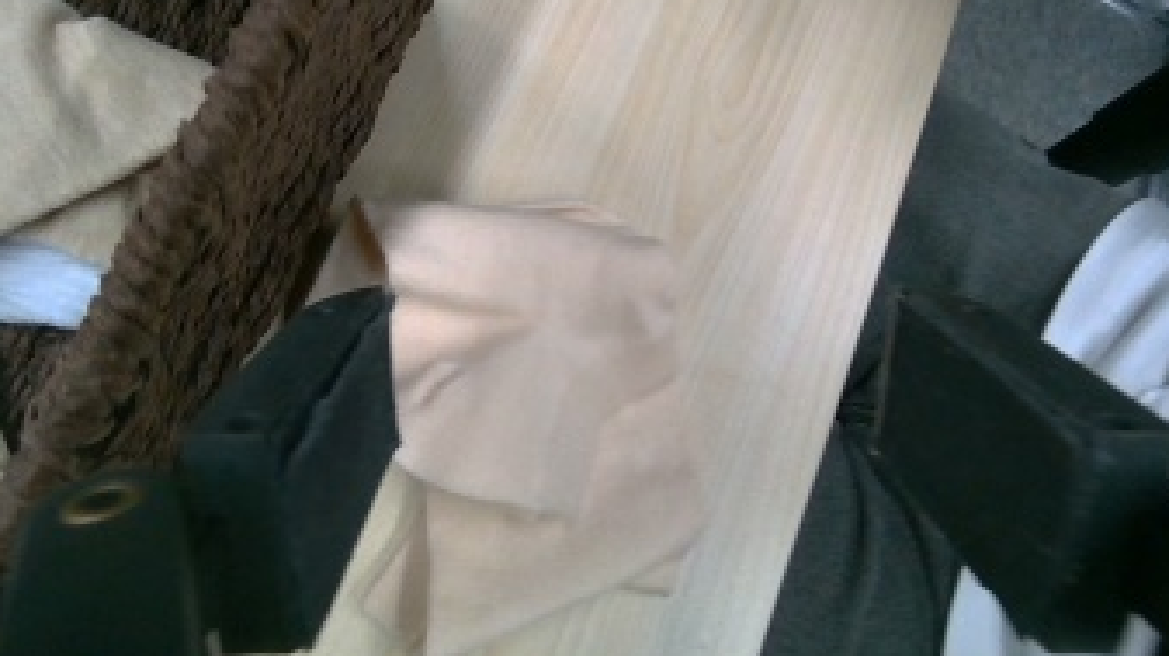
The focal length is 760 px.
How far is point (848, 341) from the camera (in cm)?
25.4
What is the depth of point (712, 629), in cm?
22.8
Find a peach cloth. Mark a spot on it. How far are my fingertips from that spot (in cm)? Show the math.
Where the fingertips would meet: pixel (629, 338), depth ≈ 11.4 cm
Peach cloth: pixel (542, 418), depth ≈ 22.0 cm
Forward = object depth − fingertip depth = 22.0 − 11.4 = 10.6 cm
Right of the fingertips ≈ -1.6 cm
Down from the fingertips ≈ 3.0 cm
Distance = √(forward² + right² + down²) = √(10.6² + (-1.6)² + 3.0²) = 11.1 cm
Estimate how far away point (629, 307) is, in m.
0.236
